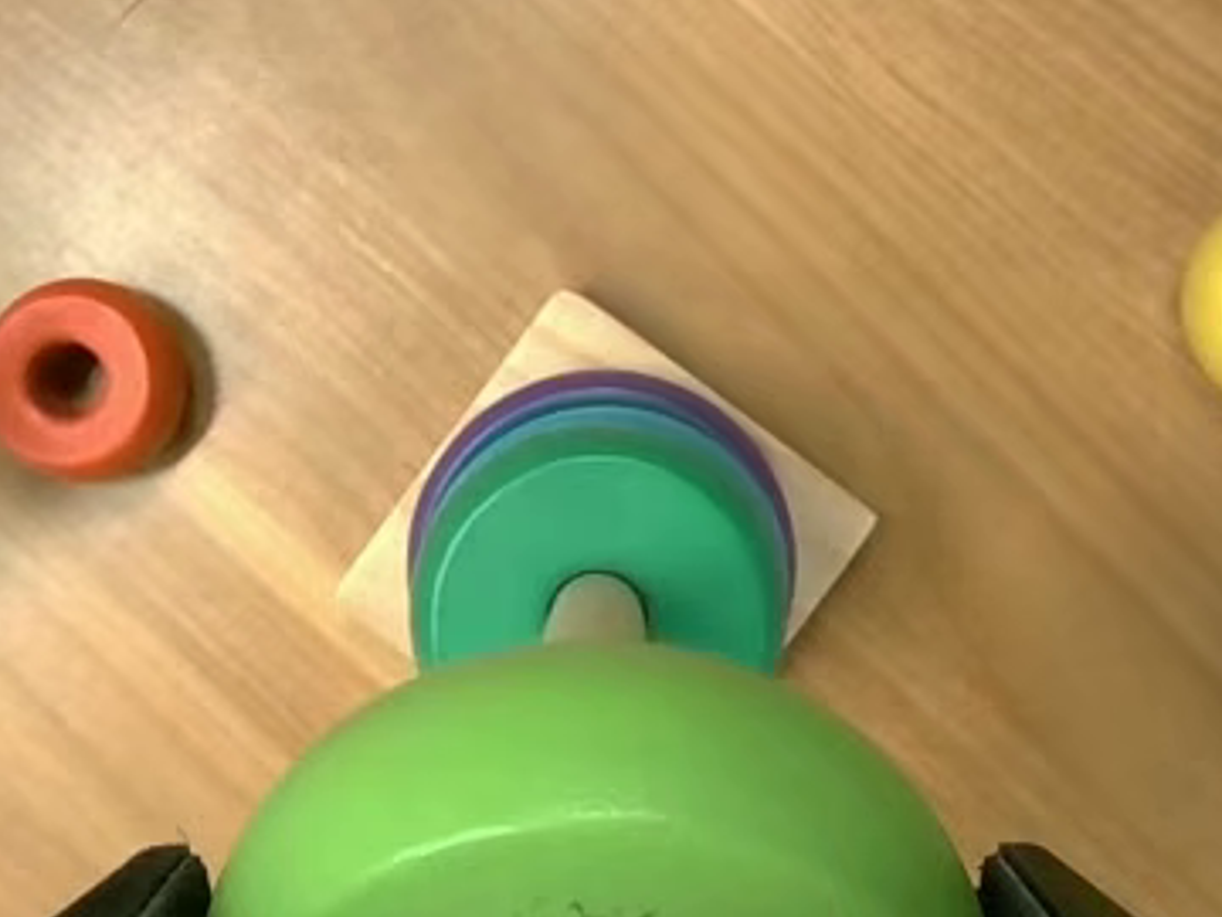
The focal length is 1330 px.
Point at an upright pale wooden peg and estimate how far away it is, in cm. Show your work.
Pixel: (595, 613)
Opposite edges: (551, 609), (643, 609)
Size in the image = 643 - 551 = 92 px
Actual size ≈ 1.3 cm
Depth = focal length * actual size / size in the image = 1330 * 1.3 / 92 = 18.8 cm
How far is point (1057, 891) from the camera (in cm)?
8.2
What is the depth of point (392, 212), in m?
0.295
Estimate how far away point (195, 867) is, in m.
0.092
